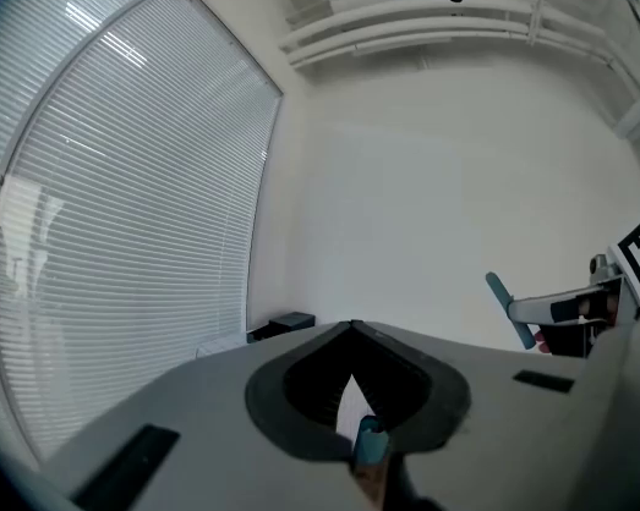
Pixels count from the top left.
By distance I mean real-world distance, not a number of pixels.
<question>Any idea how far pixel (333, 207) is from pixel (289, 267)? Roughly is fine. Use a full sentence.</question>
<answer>Taking depth into account, pixel (333, 207) and pixel (289, 267) are 48 centimeters apart.</answer>
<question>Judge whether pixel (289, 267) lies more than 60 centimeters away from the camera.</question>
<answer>yep</answer>
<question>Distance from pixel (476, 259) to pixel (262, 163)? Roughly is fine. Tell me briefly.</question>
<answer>Straight-line distance, pixel (262, 163) to pixel (476, 259): 130 centimeters.</answer>
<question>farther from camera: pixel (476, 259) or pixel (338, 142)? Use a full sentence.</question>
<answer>Given pixel (476, 259) and pixel (338, 142), the farther one from the lens is pixel (338, 142).</answer>
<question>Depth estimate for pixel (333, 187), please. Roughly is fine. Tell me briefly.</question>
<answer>Pixel (333, 187) sits 112 centimeters from the camera.</answer>
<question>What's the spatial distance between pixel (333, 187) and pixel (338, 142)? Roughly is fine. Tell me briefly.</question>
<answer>As the crow flies, pixel (333, 187) to pixel (338, 142) is 36 centimeters.</answer>
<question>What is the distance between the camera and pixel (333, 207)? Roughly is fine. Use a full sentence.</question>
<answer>The estimated depth of pixel (333, 207) from the camera is 110 centimeters.</answer>
